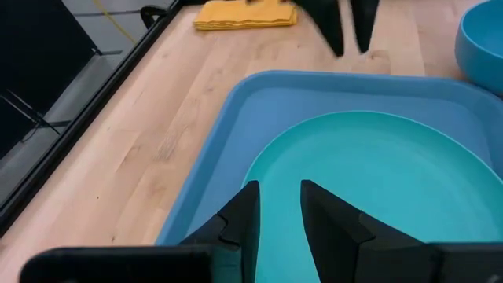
[request] In the wrist view, how should the gripper be shifted to sit in line with the blue bowl @ (481, 67)? No need to be exact.
[reply] right: 0.25 m / up: 0.04 m
[request] distance from camera to the blue bowl @ (481, 67)? No need to be exact.
[reply] 0.29 m
